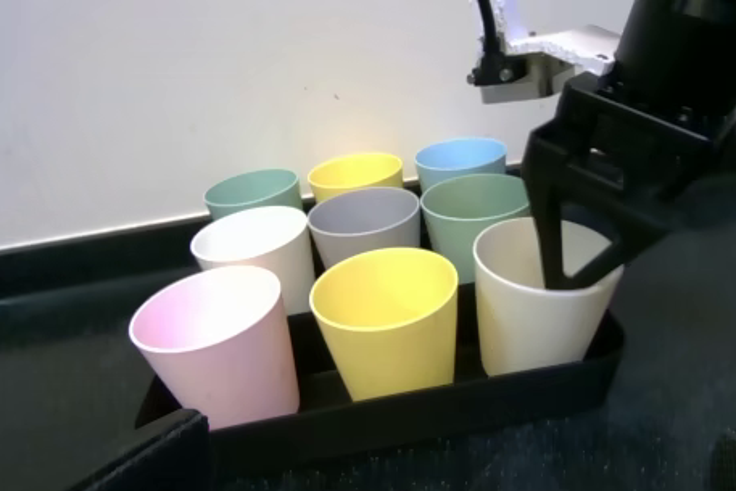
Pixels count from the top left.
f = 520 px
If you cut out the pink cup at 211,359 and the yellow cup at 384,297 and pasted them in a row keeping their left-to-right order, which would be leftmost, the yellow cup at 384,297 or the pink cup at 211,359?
the pink cup
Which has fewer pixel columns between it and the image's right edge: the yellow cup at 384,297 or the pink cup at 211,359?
the yellow cup
